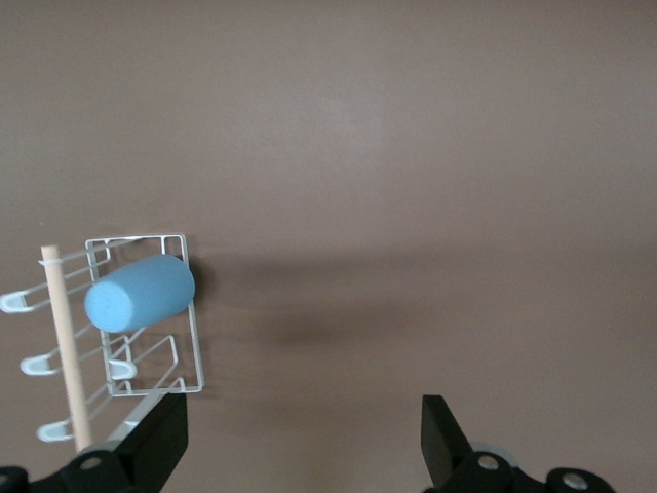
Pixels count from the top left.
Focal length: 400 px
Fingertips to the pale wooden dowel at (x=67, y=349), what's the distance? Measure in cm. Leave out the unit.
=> 30.8
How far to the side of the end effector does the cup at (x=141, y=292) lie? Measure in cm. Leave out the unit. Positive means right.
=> -19.3
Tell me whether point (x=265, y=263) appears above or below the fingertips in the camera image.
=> Above
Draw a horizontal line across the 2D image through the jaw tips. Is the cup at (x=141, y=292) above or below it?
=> Above
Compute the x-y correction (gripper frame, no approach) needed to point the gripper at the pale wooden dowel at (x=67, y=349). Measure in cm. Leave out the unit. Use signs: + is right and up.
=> -23.4, -4.6
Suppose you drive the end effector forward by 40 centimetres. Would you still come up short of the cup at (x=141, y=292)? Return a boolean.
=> False
